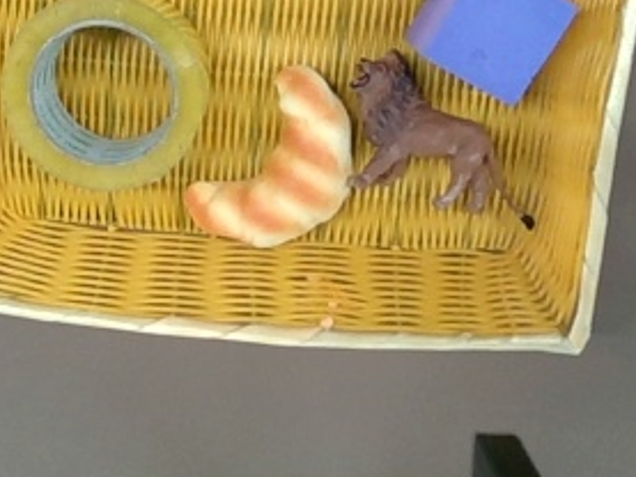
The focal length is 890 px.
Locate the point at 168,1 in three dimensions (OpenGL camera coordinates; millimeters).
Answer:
(-87, 139, -505)

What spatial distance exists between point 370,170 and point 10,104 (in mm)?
204

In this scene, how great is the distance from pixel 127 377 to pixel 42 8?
0.248 metres

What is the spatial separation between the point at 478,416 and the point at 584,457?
3.08 inches

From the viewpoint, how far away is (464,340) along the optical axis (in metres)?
0.508

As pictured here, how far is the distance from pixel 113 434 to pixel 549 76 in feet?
1.208

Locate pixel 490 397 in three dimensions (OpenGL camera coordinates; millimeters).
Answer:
(113, -103, -606)

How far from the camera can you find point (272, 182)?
51.3 cm

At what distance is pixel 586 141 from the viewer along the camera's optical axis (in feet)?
1.591

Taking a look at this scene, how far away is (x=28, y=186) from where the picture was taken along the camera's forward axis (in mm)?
545

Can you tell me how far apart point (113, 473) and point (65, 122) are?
256mm

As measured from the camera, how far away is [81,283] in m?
0.523

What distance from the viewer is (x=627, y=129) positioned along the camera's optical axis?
0.538 meters

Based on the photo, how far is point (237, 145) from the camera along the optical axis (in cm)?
53.6

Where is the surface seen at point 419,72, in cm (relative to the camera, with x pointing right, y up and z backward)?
(5.9, 9.8, -51.7)

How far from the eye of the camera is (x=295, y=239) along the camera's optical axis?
1.823ft

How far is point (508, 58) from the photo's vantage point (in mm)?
456

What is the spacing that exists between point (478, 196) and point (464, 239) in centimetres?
3.7
